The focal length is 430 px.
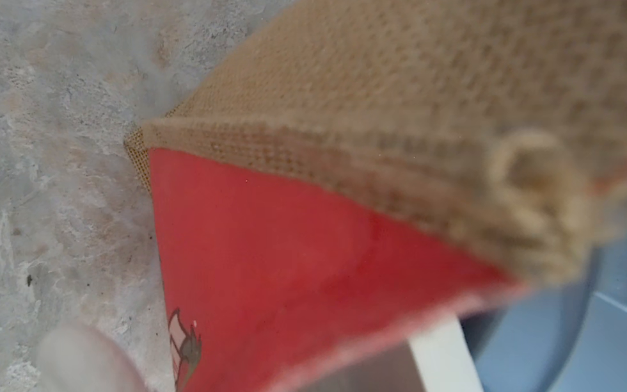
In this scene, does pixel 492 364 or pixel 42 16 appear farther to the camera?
pixel 42 16

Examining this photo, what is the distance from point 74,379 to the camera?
90 millimetres

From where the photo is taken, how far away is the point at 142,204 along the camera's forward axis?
247 mm

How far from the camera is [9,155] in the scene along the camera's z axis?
0.700 feet

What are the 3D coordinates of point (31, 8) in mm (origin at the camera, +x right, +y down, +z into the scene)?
(-166, -105, 217)

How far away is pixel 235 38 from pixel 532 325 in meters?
0.209

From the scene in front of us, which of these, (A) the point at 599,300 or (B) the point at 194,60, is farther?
(B) the point at 194,60

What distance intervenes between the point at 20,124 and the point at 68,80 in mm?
38

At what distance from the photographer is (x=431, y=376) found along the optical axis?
0.123 meters

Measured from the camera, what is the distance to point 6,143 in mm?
212

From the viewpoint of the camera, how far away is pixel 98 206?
0.236 metres

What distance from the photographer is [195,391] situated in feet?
0.303

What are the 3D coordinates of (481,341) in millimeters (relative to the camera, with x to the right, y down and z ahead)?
(44, 37, 142)

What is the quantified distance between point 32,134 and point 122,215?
0.071 m

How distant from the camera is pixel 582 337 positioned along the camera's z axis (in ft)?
0.464

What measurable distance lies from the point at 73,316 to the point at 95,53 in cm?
15.0

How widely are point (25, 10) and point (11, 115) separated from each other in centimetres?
6.0

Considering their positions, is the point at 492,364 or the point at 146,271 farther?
the point at 146,271

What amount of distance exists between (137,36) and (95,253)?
12.8 centimetres

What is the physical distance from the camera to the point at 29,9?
0.216 meters

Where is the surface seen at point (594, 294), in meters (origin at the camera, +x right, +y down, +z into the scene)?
(0.072, 0.024, 0.147)
